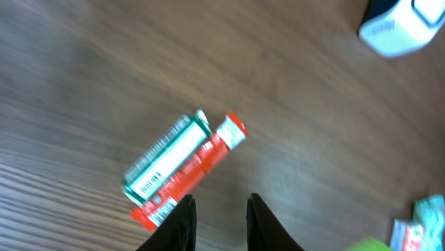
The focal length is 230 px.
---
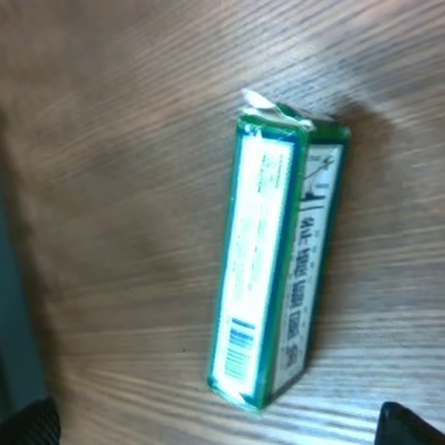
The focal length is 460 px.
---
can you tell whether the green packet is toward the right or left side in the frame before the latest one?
left
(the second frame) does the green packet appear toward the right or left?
right
